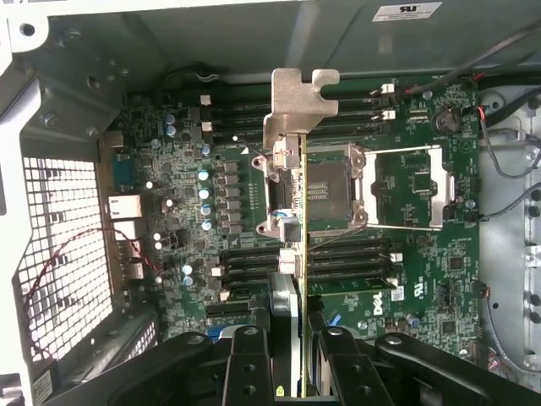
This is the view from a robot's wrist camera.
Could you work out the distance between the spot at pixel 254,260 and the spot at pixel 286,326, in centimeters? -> Just about 15.5 cm.
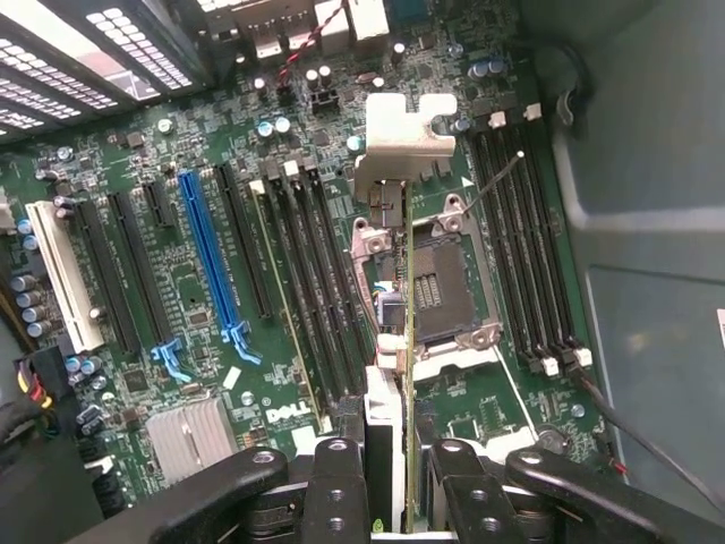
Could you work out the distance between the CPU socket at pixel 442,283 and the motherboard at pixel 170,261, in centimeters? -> Just about 15.9 cm.
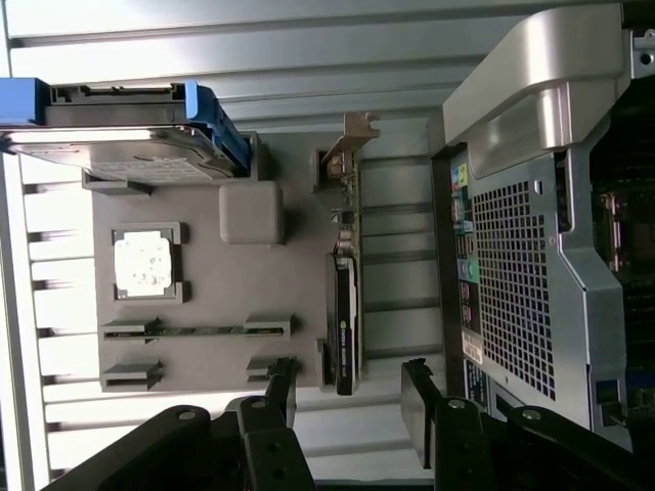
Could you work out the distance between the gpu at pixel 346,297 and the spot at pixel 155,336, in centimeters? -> Just about 15.6 cm.
